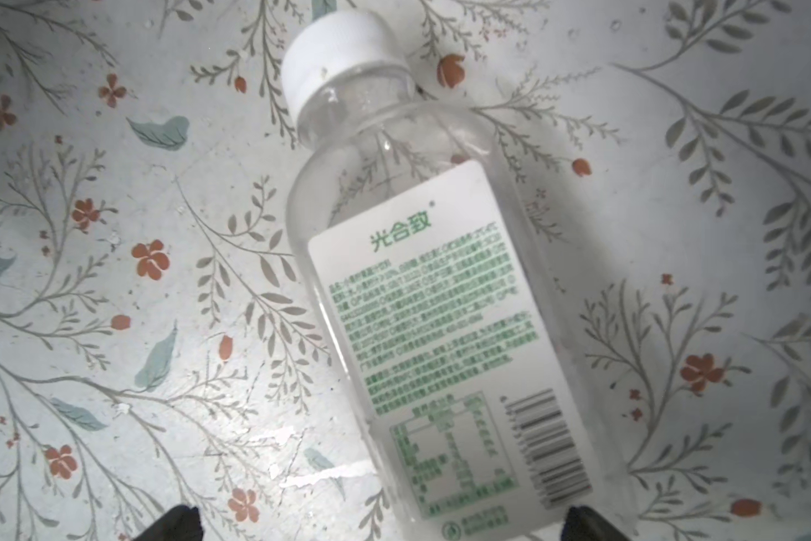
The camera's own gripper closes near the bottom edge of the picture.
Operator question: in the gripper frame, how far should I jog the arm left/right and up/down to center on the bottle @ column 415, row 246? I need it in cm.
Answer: right by 0.7 centimetres, up by 5.8 centimetres
